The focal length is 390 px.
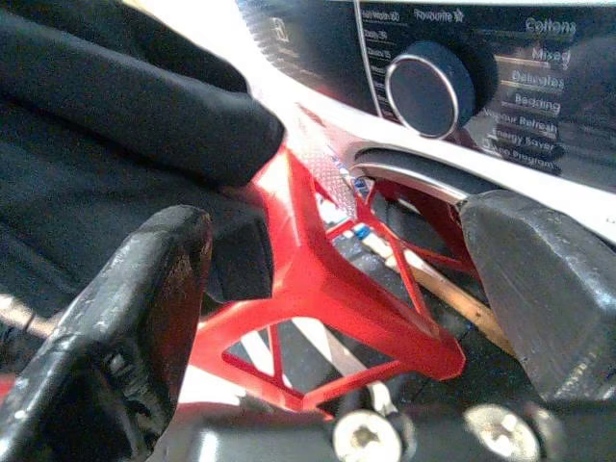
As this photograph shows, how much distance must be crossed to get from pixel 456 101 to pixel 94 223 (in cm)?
16.2

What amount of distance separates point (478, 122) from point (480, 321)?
56.4 centimetres

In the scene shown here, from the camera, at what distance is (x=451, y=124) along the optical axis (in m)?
0.190

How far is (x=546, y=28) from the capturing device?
133 millimetres

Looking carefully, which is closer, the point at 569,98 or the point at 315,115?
the point at 569,98

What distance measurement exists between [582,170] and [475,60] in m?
0.067

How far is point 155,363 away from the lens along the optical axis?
6.3 centimetres

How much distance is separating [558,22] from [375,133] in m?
0.174

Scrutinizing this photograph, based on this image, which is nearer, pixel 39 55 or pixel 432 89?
pixel 39 55

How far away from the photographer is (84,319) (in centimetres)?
5.7

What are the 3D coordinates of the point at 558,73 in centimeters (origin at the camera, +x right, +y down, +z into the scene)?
(9.1, -5.6, 14.2)

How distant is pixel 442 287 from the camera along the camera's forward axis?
738 mm

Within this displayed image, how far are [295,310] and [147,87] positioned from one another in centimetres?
31.2

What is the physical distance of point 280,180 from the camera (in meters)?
0.429

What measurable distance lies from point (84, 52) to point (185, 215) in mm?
93

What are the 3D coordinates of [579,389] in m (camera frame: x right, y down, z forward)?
(0.045, 0.027, 0.065)

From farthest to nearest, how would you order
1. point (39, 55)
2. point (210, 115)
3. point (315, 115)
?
point (315, 115) → point (210, 115) → point (39, 55)

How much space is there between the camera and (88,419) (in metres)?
0.055

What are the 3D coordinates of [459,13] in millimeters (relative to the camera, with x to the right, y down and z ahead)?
(61, -86, 156)

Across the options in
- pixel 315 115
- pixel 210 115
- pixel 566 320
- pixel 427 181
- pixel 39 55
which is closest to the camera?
pixel 566 320

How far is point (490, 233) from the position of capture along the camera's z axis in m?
0.086

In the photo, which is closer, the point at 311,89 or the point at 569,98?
the point at 569,98

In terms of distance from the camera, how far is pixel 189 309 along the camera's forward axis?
76mm
